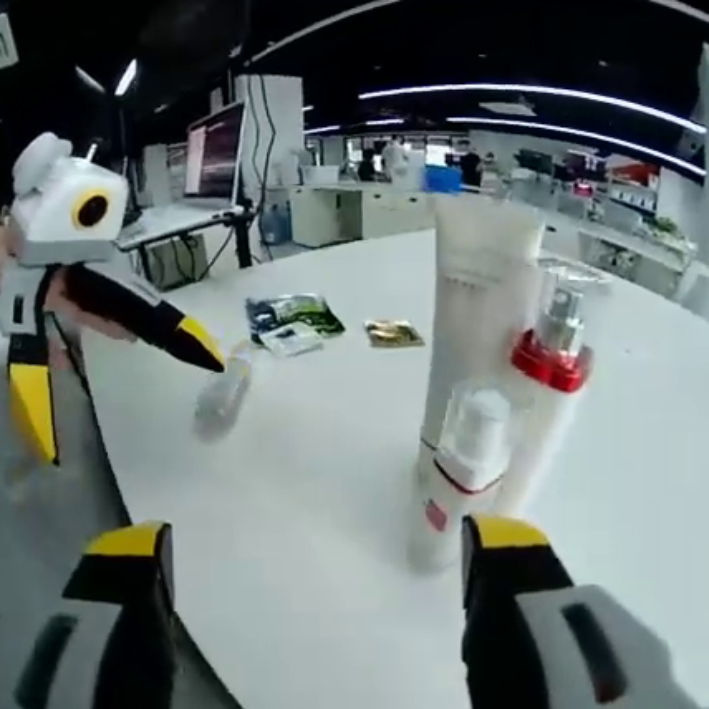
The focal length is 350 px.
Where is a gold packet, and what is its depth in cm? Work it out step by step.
Position in the image: (383, 332)
Opposite edges: (368, 333), (419, 333)
Size in pixels = 419 - 368 = 51 px
Physical size: about 6.6 cm
Distance from the camera = focal length * physical size / size in pixels = 350 * 6.6 / 51 = 45.3 cm
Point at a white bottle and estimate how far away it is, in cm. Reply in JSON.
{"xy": [469, 464], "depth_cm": 12.8}
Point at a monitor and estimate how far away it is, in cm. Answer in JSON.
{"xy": [214, 139], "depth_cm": 65.1}
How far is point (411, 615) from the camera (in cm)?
15.2
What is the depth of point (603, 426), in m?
0.254
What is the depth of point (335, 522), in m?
0.211
